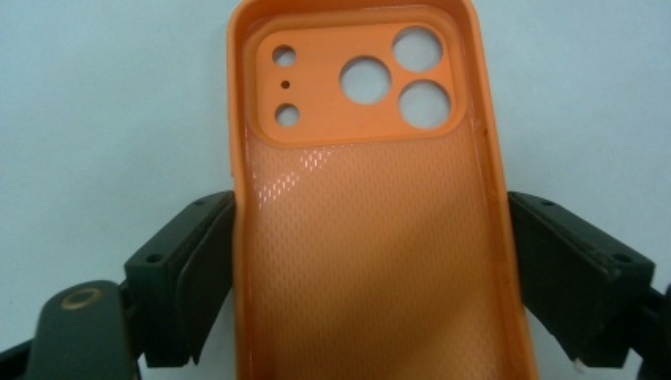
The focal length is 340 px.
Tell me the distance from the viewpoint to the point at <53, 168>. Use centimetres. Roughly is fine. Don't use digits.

eleven centimetres

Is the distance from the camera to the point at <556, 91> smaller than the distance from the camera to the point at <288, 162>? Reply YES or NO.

NO

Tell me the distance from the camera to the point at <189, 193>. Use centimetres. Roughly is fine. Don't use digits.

eleven centimetres

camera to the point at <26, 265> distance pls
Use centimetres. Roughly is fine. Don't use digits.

ten centimetres

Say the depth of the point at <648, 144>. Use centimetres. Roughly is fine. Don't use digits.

eleven centimetres

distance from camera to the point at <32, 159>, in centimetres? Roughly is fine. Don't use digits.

eleven centimetres

